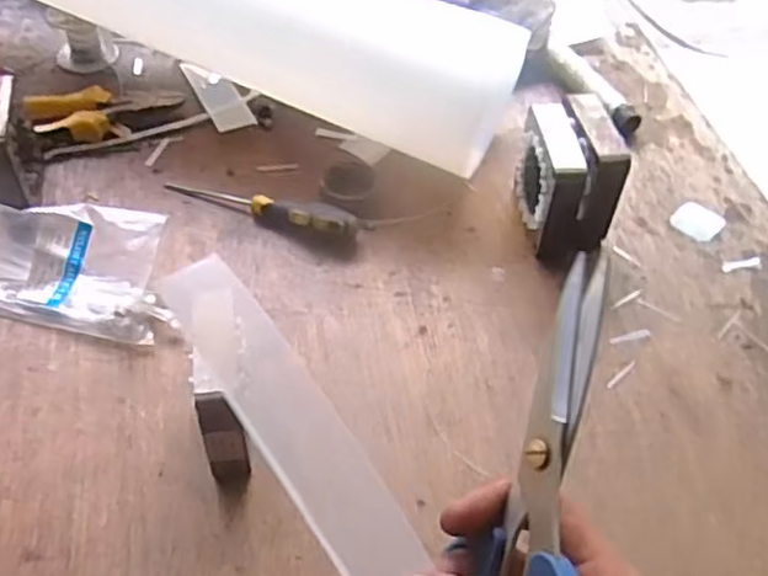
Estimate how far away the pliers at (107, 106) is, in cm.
59.5
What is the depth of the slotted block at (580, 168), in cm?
53.0
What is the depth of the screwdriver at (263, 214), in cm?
54.5
